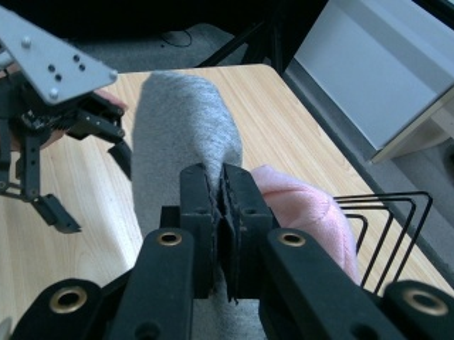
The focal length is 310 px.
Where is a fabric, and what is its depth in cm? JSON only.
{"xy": [307, 210], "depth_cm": 21.7}
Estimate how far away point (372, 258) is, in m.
0.424
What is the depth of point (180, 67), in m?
1.614
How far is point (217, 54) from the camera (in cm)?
150.1
